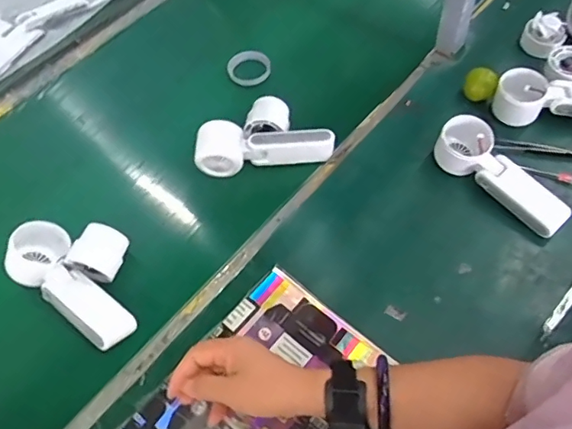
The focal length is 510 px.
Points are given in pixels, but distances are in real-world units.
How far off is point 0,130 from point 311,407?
839 mm

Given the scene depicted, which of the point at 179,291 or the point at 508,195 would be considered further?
the point at 179,291

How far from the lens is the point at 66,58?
0.783m

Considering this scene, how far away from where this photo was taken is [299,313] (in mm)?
546

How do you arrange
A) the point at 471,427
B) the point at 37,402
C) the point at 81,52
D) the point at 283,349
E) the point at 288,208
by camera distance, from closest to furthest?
the point at 471,427, the point at 283,349, the point at 288,208, the point at 81,52, the point at 37,402

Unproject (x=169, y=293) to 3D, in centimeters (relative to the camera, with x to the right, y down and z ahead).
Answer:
(-26.0, 17.8, 117.1)

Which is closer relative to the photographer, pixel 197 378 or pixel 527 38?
pixel 197 378

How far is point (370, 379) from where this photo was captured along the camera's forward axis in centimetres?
45.0

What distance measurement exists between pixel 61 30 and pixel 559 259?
768 millimetres

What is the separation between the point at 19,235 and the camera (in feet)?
1.838

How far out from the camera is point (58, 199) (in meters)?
1.064

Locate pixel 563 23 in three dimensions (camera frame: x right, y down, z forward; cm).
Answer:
(36.8, -25.4, 66.0)

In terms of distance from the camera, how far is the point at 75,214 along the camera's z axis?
1.090 metres

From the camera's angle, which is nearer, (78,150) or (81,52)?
(81,52)

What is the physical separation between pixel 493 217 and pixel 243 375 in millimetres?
333

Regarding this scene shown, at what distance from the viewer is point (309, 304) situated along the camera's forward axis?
21.64 inches

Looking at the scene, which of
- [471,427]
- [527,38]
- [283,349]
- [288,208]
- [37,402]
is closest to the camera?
[471,427]

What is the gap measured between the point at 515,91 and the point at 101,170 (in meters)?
0.854

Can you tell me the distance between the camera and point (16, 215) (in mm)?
1034

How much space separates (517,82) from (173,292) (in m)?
0.845

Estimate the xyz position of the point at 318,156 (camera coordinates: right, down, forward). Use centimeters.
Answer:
(4.1, -7.2, 63.8)

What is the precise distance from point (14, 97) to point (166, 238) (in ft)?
1.696

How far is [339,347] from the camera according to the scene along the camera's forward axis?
0.521m
